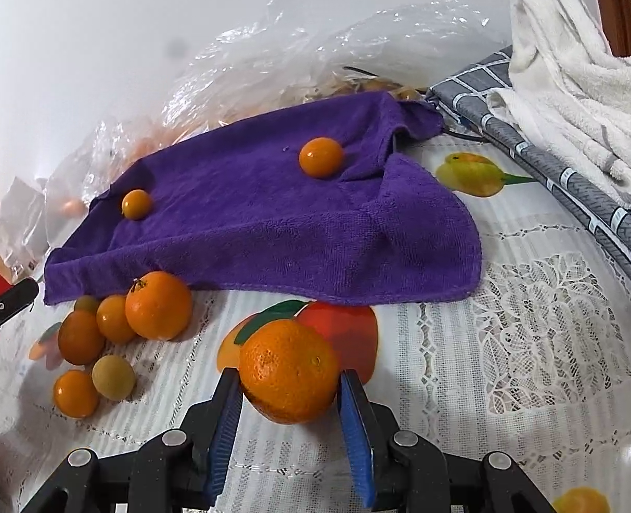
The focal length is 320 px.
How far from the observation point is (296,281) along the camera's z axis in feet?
0.544

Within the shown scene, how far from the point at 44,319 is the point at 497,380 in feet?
1.287

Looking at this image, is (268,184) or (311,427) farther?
(268,184)

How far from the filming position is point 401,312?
0.473ft

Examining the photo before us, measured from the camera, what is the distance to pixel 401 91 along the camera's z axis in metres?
0.312

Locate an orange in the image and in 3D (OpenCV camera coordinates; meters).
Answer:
[289,376], at (-0.008, 0.039, 0.099)

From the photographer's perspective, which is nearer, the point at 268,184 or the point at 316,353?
the point at 316,353

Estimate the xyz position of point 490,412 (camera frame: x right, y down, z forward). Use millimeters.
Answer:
(69, 57, 99)

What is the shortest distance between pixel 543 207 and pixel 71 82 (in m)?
0.699

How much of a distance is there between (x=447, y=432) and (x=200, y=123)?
16.16 inches

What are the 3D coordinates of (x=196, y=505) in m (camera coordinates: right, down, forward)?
(-0.027, 0.057, 0.054)

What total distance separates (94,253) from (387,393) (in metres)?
0.308

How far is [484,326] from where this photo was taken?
12.6cm

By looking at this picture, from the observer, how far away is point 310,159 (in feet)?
0.757

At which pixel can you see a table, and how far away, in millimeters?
[544, 306], 122 millimeters

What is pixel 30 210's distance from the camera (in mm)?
458

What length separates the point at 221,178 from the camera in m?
0.307

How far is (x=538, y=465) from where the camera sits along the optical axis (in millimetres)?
76

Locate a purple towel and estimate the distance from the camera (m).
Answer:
[263,233], 0.162 m

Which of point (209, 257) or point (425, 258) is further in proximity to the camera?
point (209, 257)
